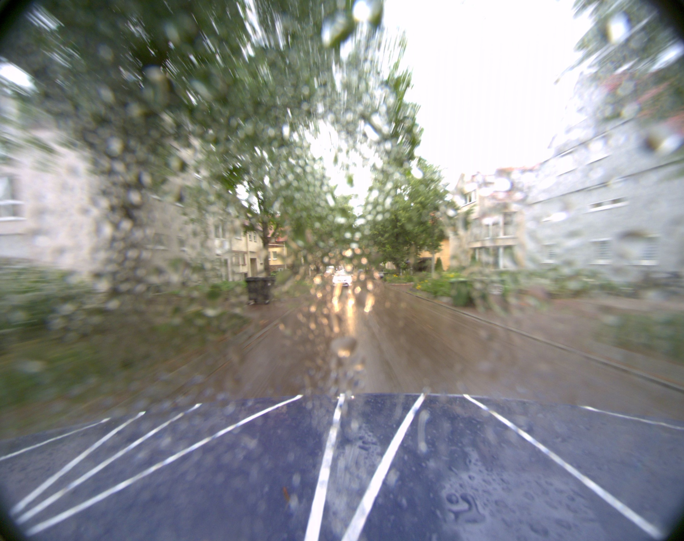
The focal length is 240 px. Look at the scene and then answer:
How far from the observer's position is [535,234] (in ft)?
52.0

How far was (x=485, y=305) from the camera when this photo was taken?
849 cm

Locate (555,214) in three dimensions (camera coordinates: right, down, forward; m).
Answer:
(12.76, -3.50, 14.43)

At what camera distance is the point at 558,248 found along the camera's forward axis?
46.4 feet

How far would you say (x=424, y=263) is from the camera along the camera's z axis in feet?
113

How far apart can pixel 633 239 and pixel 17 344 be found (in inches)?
794

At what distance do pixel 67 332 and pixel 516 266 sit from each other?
25761 mm

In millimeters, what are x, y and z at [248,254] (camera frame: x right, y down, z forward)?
(-10110, -1966, 25499)

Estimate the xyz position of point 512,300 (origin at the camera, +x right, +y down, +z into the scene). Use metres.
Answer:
(6.46, 1.03, 9.15)

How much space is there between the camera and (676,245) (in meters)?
9.12

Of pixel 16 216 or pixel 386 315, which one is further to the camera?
pixel 16 216

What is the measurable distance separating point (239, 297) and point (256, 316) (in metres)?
6.55

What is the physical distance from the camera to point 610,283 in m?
9.74

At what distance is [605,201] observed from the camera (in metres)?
11.6

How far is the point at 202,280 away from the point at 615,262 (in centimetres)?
2113

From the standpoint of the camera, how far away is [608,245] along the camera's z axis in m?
11.6

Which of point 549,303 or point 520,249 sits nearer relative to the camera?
point 549,303

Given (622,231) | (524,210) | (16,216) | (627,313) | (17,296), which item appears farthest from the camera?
(524,210)

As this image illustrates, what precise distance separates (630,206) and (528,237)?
234 inches

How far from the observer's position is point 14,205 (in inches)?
436

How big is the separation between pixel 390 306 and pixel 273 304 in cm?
576

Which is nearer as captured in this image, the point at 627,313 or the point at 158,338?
the point at 158,338

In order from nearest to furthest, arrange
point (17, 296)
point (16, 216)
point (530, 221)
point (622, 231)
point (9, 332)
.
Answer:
point (9, 332), point (17, 296), point (622, 231), point (16, 216), point (530, 221)
